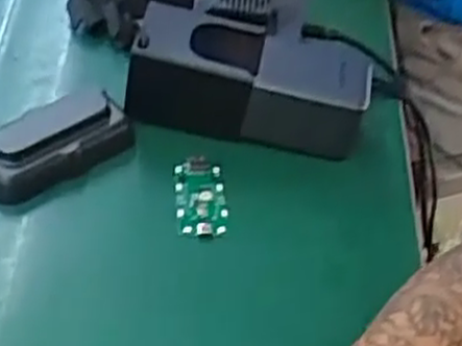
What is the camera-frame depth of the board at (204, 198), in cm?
51.5
